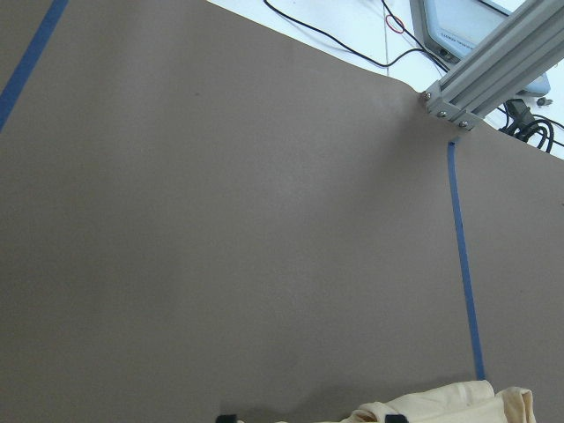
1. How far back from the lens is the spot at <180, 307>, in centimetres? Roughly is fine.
27 centimetres.
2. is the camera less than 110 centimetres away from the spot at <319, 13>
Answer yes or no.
Yes.
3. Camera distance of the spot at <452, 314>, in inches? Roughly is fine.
14 inches.
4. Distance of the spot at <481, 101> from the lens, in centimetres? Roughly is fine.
44 centimetres.
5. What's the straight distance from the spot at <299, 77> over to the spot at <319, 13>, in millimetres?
303 millimetres.
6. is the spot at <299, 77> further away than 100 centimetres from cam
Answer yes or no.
No.
